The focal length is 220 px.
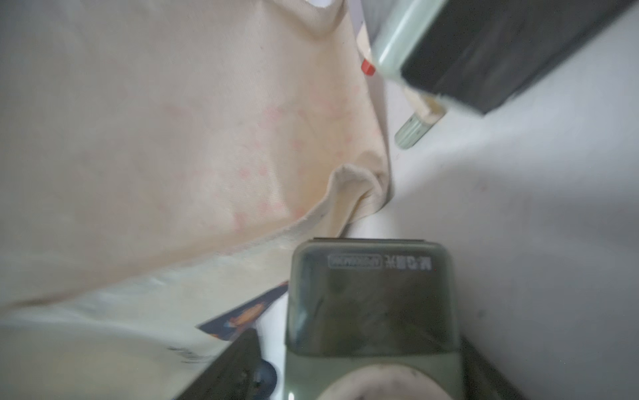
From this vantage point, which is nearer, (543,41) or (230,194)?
(543,41)

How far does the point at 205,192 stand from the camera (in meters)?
0.120

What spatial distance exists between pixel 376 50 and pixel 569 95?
53 millimetres

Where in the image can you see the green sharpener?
(373, 312)

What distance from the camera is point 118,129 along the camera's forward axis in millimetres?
110

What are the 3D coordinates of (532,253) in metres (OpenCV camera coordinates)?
(0.063, 0.014, 0.068)

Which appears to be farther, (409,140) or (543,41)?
(409,140)

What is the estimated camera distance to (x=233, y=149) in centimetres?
12.9

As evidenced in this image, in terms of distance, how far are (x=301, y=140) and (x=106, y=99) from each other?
9.9 centimetres

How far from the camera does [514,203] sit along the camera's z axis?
72mm

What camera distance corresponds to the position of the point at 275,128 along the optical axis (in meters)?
0.136

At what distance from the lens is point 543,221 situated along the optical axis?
0.065 metres

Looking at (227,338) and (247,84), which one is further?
(227,338)

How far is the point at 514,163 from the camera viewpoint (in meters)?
0.072

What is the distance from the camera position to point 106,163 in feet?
0.348

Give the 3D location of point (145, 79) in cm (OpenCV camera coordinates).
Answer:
(-9.3, -6.0, 11.7)

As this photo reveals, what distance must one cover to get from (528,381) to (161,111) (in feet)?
0.597
